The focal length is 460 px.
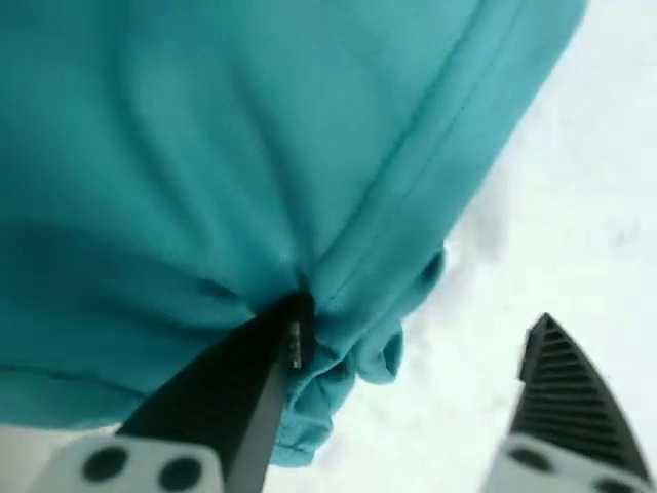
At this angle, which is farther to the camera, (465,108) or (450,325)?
(450,325)

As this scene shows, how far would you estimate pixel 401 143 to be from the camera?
12.2 centimetres

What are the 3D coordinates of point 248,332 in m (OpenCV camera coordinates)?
(-0.022, 0.021, 0.116)

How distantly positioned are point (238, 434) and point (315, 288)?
0.056 meters

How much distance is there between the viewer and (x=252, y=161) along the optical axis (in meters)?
0.125

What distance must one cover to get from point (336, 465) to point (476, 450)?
5.1 centimetres

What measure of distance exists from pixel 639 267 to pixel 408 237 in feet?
0.225

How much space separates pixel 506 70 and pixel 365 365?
0.294ft

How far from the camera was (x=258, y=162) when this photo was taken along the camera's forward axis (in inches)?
4.91

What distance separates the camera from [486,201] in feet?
0.415

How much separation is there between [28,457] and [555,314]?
193 mm

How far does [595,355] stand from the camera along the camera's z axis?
0.147 m

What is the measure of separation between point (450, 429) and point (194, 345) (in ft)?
0.299

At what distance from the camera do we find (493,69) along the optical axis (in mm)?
112

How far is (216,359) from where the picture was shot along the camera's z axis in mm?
104

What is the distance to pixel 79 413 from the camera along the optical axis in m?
0.142

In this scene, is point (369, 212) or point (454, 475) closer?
point (369, 212)

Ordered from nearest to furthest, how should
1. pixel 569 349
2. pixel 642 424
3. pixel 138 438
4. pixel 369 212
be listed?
pixel 138 438 → pixel 569 349 → pixel 369 212 → pixel 642 424

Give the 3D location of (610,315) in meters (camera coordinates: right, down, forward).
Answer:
(0.082, 0.021, 0.141)

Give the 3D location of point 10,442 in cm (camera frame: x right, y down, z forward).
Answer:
(-12.0, 7.2, 16.8)

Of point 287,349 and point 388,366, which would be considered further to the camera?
point 388,366

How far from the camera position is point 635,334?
143 mm

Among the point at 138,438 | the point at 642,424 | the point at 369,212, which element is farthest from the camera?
the point at 642,424
